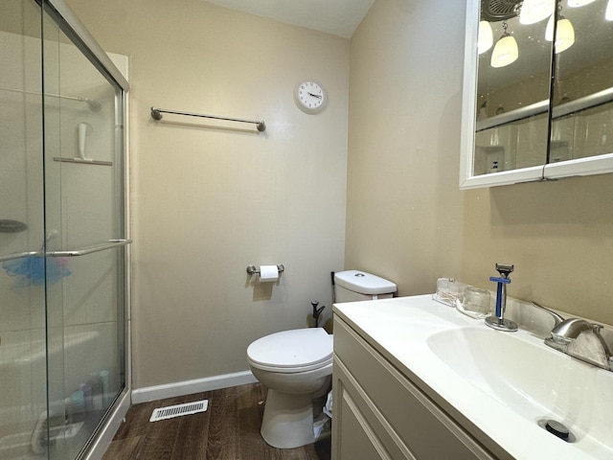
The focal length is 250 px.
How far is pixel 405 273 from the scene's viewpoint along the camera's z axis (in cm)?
123

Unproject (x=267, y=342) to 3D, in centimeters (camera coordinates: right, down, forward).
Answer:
(-20, 59, 132)

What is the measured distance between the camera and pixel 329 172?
182 centimetres

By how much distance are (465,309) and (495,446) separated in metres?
0.54

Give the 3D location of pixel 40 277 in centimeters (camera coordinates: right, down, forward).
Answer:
(-106, 19, 99)

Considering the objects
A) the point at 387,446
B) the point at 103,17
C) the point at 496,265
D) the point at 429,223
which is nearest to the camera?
the point at 387,446

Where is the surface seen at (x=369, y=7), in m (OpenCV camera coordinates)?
(0.38, -1.36, 1.52)

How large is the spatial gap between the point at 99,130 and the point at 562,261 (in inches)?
77.6

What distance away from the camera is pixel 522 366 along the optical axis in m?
0.63

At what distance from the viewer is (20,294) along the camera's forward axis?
3.24ft

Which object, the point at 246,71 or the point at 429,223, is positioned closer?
the point at 429,223

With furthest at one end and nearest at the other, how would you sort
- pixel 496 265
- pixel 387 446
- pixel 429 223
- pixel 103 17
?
pixel 103 17, pixel 429 223, pixel 496 265, pixel 387 446

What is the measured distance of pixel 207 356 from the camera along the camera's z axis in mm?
1627

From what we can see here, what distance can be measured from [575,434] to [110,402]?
1861 mm

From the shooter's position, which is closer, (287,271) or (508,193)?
(508,193)

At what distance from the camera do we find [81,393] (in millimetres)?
1178

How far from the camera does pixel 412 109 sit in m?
1.20

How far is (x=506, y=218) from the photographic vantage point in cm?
80

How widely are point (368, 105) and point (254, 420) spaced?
198 cm

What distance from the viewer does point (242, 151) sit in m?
1.62

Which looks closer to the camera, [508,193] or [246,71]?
[508,193]

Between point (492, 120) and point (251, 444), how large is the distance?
5.70ft

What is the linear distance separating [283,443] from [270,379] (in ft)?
1.25
